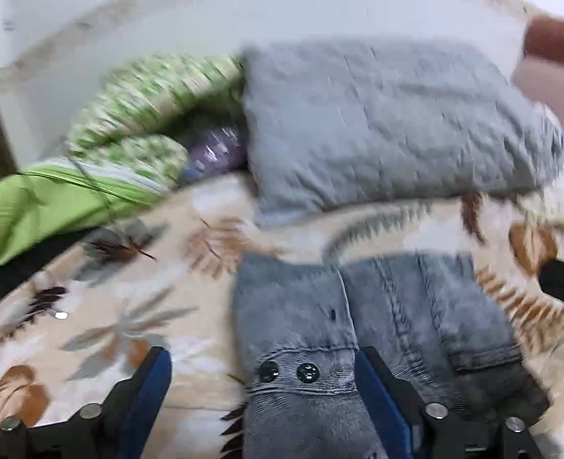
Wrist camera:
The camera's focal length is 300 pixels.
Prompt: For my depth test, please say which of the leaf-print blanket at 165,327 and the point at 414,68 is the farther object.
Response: The point at 414,68

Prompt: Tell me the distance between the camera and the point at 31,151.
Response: 794 mm

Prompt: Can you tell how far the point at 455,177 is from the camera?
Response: 432 mm

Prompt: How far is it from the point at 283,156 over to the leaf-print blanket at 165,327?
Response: 295 mm

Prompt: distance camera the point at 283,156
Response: 448 mm

